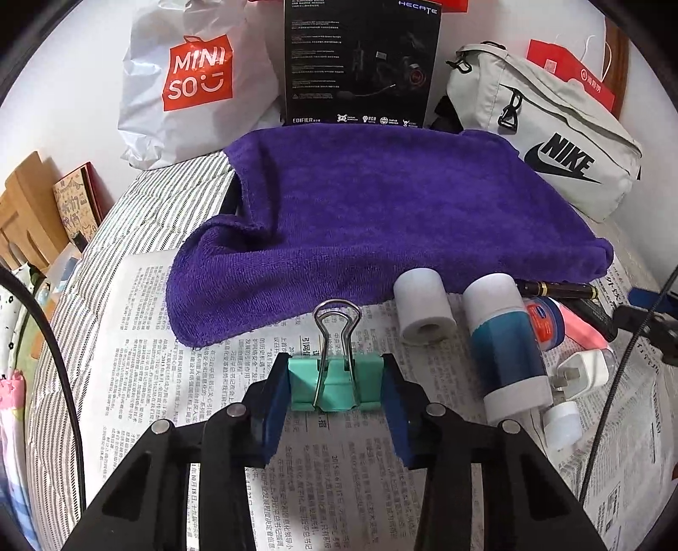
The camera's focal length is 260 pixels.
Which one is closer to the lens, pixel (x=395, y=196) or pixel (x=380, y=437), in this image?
Pixel (x=380, y=437).
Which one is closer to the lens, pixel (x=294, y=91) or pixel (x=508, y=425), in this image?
Pixel (x=508, y=425).
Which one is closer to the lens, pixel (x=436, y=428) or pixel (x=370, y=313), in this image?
Pixel (x=436, y=428).
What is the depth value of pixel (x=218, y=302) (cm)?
Approx. 12.2 centimetres.
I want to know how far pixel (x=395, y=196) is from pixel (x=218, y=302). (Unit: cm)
Approx. 16.9 centimetres.
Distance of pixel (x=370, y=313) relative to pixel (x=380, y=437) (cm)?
Approx. 6.9 centimetres.
